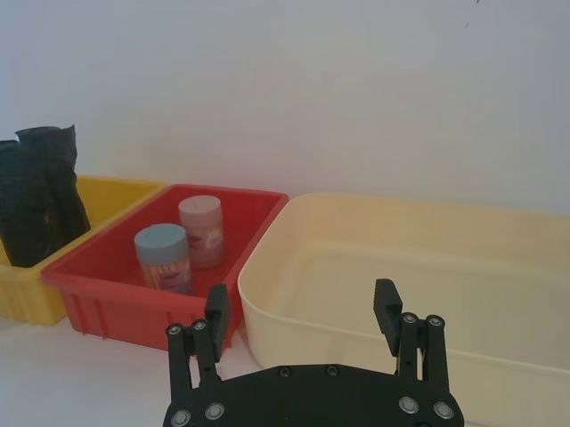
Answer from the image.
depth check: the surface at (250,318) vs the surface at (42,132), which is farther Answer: the surface at (42,132)
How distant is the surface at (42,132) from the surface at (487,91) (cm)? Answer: ~48.4 cm
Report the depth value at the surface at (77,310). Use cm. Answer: ~32.2 cm
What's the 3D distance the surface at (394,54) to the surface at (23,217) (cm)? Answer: ~44.4 cm
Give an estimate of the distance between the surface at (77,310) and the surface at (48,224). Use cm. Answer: ~12.8 cm
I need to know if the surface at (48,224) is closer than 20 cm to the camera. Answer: no
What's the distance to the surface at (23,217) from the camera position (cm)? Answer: ~37.4 cm
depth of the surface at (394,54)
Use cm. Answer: ~39.2 cm
